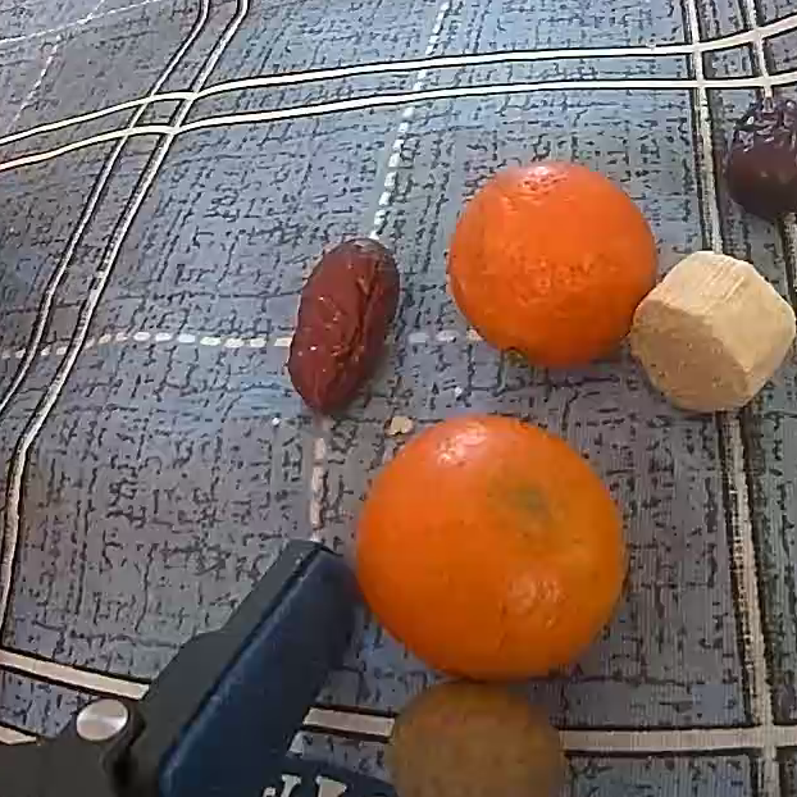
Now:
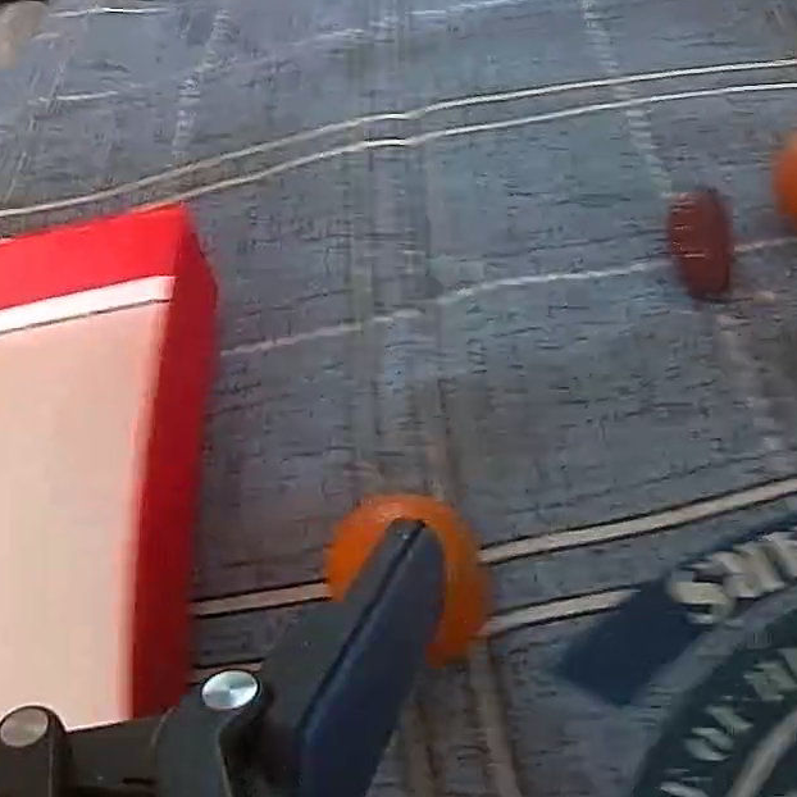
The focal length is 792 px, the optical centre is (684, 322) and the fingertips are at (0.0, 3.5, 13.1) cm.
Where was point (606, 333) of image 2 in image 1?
[191, 433]
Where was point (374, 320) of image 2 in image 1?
[37, 353]
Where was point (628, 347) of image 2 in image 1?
[204, 459]
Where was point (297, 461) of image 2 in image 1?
out of view
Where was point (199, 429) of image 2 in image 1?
out of view
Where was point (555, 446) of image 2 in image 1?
[98, 565]
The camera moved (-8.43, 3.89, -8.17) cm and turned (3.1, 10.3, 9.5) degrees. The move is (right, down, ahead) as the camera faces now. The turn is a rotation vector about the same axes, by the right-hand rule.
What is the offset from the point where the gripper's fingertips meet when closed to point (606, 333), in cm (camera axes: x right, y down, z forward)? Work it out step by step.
In image 1: (191, 433)
Lens distortion: too large to triangulate
Depth ≈ 18.5 cm
Right of the camera = (x - centre x) × depth / focal length = (606 - 684) × 18.5 / 792 = -1.8 cm
Down from the camera = (y - centre y) × depth / focal length = (333 - 322) × 18.5 / 792 = 0.3 cm
From the fingertips = (right, down, depth) - fingertips = (-1.8, 0.3, 18.5) - (0.0, 3.5, 13.1) = (-1.8, -3.2, 5.4) cm
If I closed now, would that point be between the fingertips? no
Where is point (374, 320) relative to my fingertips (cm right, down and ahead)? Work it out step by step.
In image 1: (37, 353)
Lens distortion: too large to triangulate
Depth ≈ 18.4 cm
Right of the camera ≈ -7.6 cm
Down from the camera ≈ 0.0 cm
From the fingertips = (right, down, depth) - fingertips = (-7.6, 0.0, 18.4) - (0.0, 3.5, 13.1) = (-7.6, -3.5, 5.3) cm
If I closed now, would that point be between the fingertips? no
